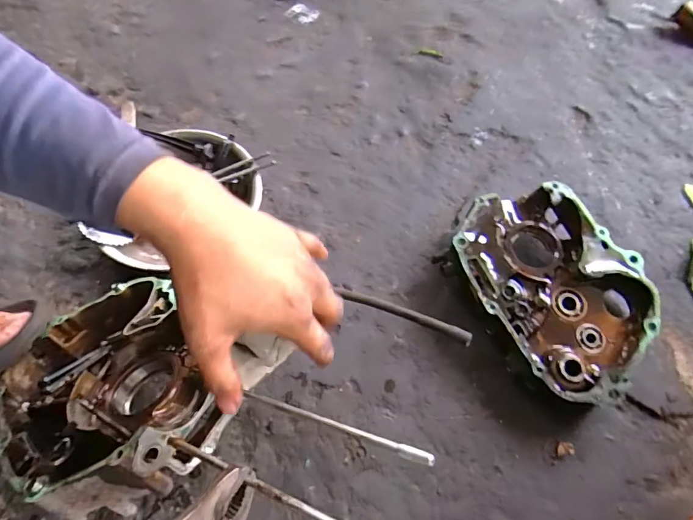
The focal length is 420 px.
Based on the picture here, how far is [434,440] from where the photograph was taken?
17.09 inches

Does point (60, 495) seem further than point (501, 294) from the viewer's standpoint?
No

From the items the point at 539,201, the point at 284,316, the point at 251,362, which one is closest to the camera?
the point at 284,316

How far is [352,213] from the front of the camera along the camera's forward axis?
566mm

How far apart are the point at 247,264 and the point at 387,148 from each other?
16.66 inches

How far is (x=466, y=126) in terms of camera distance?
0.635m

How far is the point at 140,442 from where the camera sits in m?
0.285

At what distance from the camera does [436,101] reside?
25.87 inches

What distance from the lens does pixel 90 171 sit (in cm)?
22.5

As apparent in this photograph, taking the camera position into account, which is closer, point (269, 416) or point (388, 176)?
point (269, 416)

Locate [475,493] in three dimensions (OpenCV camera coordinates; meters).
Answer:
(0.127, 0.229, 0.414)

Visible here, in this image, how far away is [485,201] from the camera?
19.38 inches

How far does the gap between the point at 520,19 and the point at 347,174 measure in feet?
1.501

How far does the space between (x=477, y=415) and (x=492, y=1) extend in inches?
28.99

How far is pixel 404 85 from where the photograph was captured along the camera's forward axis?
0.675 meters

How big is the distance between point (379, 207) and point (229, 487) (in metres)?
0.398

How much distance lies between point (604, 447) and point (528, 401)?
8.3 cm

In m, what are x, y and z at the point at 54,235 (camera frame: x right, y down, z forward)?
(-0.376, -0.032, 0.544)

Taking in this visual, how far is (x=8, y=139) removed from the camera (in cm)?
22.4

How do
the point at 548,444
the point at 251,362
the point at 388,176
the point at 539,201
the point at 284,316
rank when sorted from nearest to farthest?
1. the point at 284,316
2. the point at 251,362
3. the point at 548,444
4. the point at 539,201
5. the point at 388,176

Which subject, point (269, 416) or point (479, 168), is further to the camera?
point (479, 168)

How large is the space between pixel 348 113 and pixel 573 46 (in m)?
0.409

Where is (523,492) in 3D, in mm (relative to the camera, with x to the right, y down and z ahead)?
(175, 229, 415)
